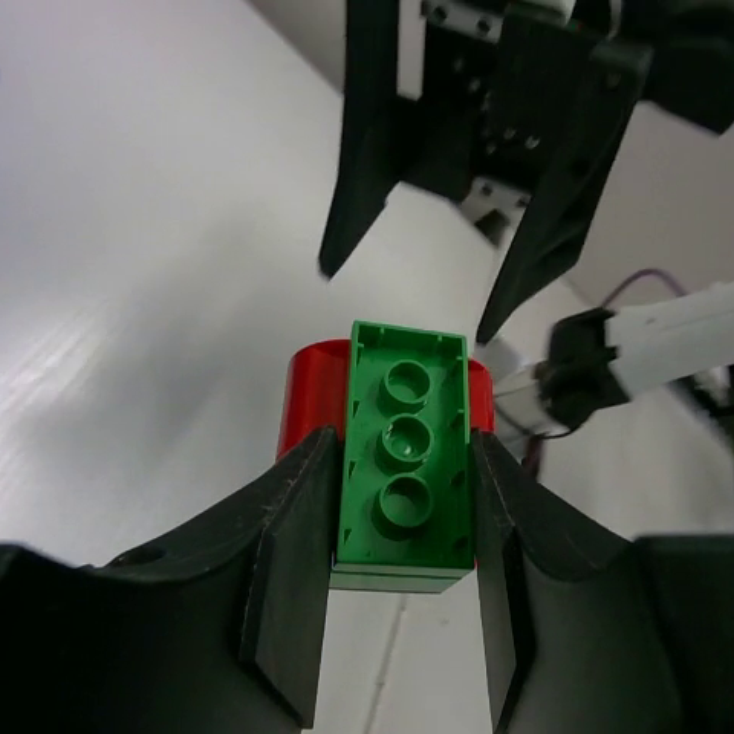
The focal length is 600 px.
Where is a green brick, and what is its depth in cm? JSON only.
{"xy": [405, 496], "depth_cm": 14.0}
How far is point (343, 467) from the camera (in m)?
0.141
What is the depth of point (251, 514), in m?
0.091
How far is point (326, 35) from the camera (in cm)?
67.3
